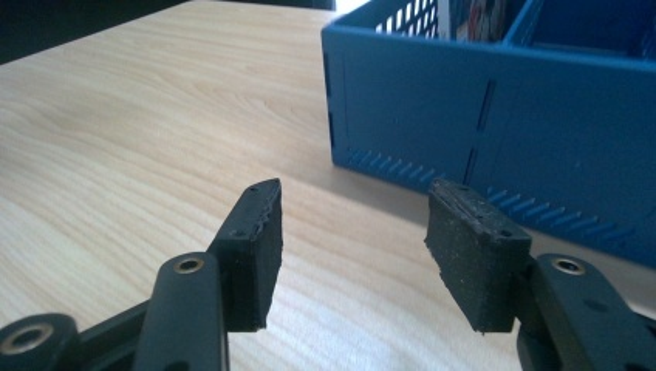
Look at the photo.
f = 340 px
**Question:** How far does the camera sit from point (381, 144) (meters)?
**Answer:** 0.194

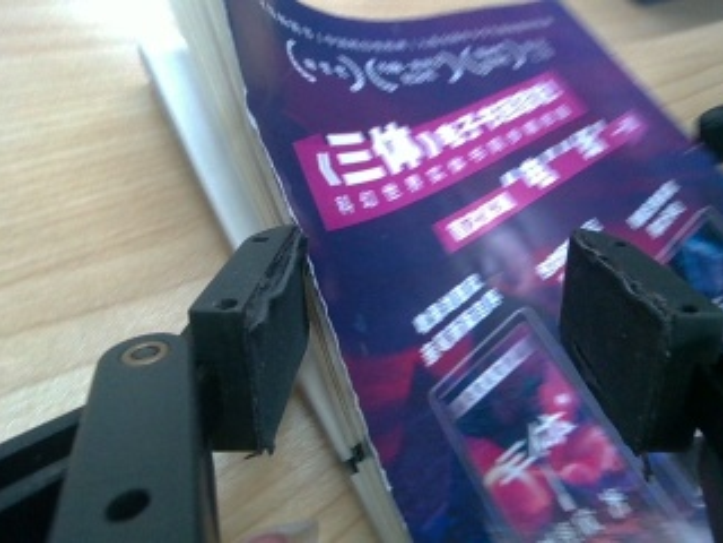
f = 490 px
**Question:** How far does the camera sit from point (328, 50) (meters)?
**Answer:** 0.168

